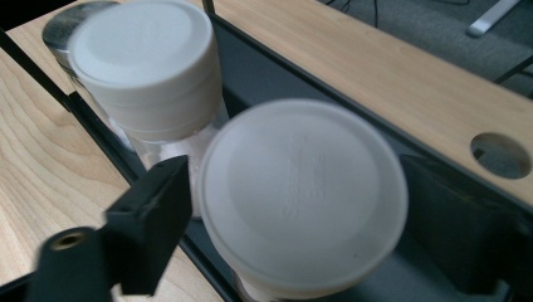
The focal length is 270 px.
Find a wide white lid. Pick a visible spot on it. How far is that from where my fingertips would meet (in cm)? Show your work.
Where the fingertips would meet: at (287, 172), depth ~ 11.2 cm
Wide white lid: at (302, 189), depth ~ 7.4 cm
Ahead = object depth - fingertip depth = 7.4 - 11.2 = -3.8 cm
Right of the fingertips ~ 0.1 cm
Down from the fingertips ~ 0.2 cm
Distance = sqrt(ahead**2 + right**2 + down**2) = sqrt((-3.8)**2 + 0.1**2 + 0.2**2) = 3.8 cm
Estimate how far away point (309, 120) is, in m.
0.09
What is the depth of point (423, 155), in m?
0.24
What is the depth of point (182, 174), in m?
0.09
